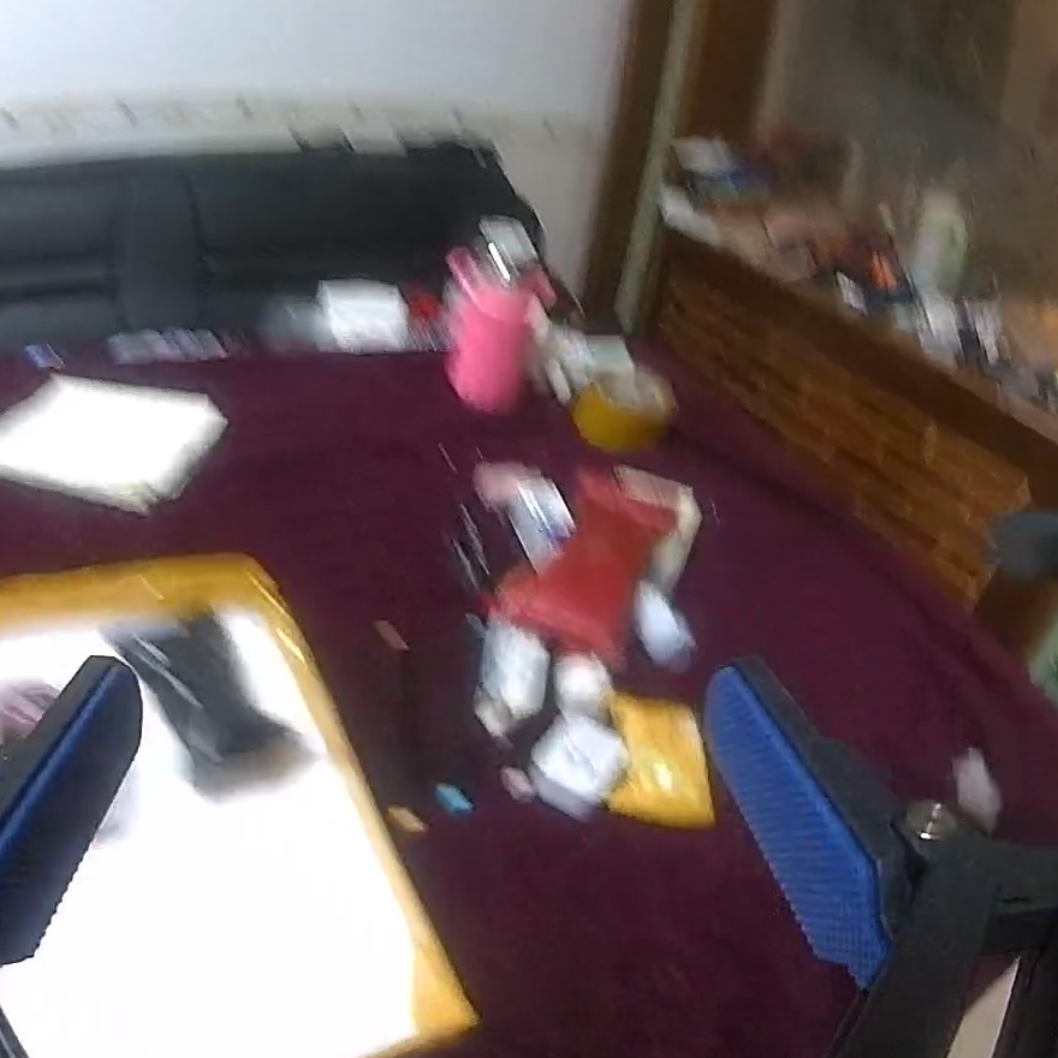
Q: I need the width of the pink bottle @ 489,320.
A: Looks like 8.9 centimeters.
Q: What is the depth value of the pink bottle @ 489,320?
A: Roughly 75.8 centimeters from the viewpoint.
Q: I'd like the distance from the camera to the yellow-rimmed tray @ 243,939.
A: 29.0 centimeters or so.
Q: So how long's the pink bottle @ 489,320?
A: 14.8 centimeters.
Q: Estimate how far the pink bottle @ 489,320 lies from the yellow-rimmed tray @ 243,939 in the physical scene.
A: Roughly 61.6 centimeters.
